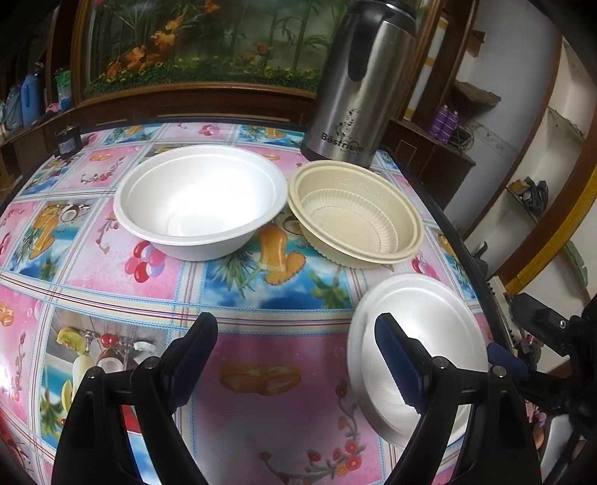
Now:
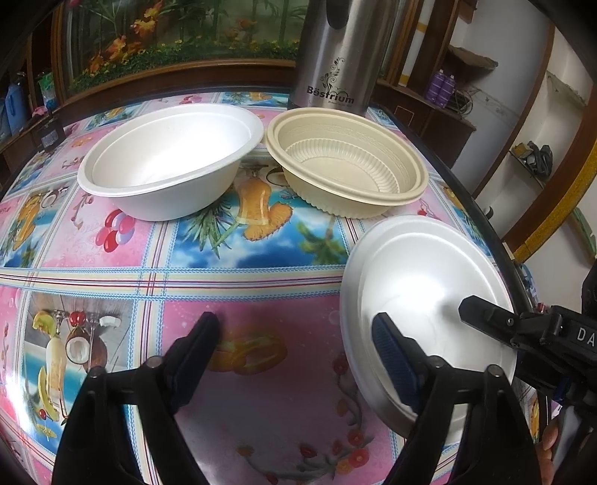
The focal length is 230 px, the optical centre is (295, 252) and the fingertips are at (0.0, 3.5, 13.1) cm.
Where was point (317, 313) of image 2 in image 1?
[325, 349]
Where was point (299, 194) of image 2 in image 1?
[312, 244]
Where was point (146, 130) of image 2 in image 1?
[175, 165]
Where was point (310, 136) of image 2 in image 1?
[323, 187]
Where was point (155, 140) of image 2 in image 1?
[182, 176]
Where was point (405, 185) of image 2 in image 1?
[403, 239]
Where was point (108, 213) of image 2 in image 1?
[136, 243]
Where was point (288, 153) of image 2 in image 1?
[304, 204]
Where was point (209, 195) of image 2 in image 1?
[237, 245]
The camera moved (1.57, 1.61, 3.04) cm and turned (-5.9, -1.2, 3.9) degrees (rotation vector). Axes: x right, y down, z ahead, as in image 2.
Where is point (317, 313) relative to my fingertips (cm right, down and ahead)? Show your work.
In image 1: (325, 349)
Lens distortion: too large to triangulate
Estimated depth ≈ 12.8 cm
Right of the camera = (x - centre x) × depth / focal length = (317 - 295) × 12.8 / 230 = 1.2 cm
Down from the camera = (y - centre y) × depth / focal length = (313 - 252) × 12.8 / 230 = 3.4 cm
From the fingertips = (right, down, depth) - fingertips = (1.2, 3.4, 12.8) - (0.0, 3.5, 13.1) = (1.2, -0.1, -0.3) cm
Between the fingers? yes
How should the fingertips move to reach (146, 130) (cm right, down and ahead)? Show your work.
In image 1: (175, 165)
Lens distortion: too large to triangulate
Estimated depth ≈ 15.8 cm
Right of the camera ≈ -13.9 cm
Down from the camera ≈ -11.4 cm
From the fingertips = (right, down, depth) - fingertips = (-13.9, -11.4, 15.8) - (0.0, 3.5, 13.1) = (-13.9, -14.9, 2.7) cm
Between the fingers? no
